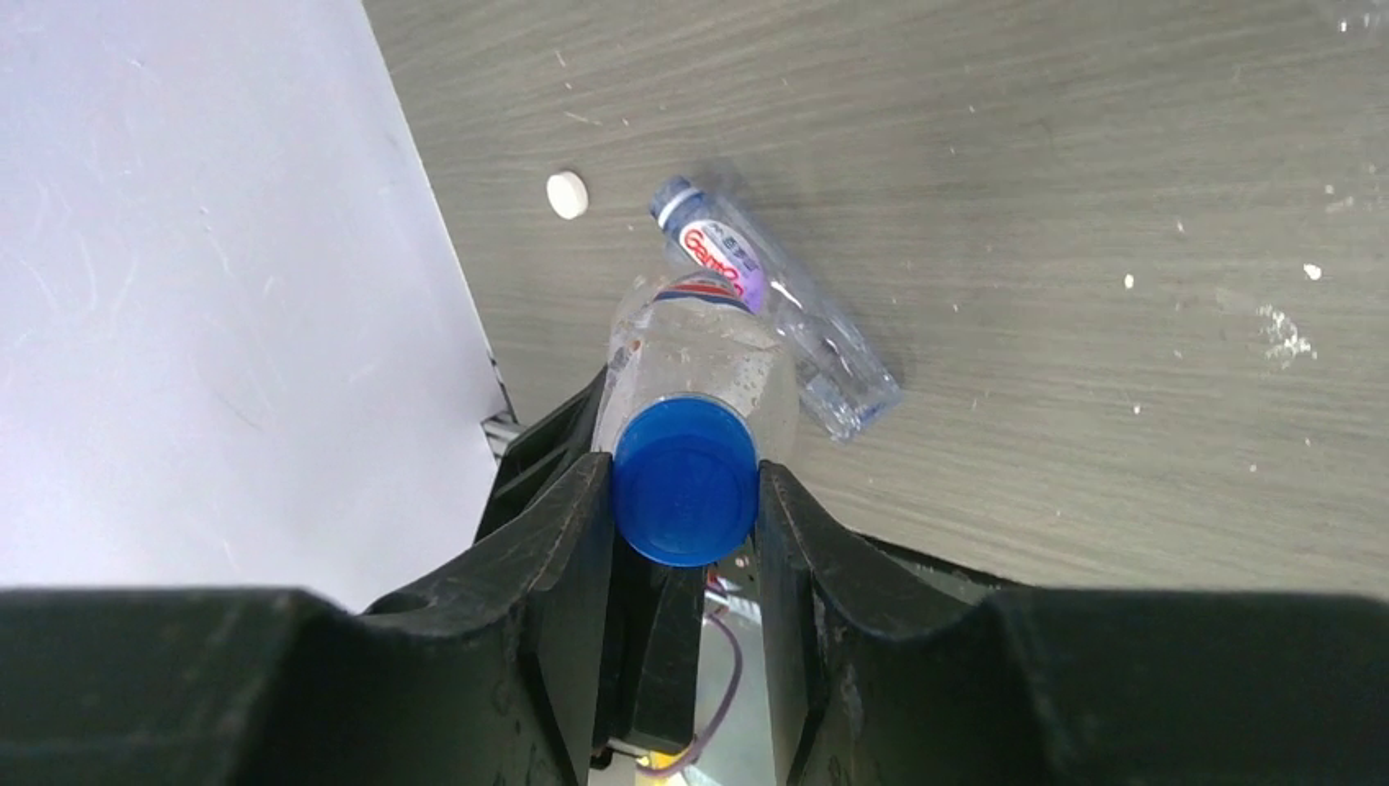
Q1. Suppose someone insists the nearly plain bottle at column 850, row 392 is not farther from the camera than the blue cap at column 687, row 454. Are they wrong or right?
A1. wrong

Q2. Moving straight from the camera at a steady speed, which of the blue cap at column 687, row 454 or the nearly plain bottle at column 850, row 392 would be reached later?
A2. the nearly plain bottle

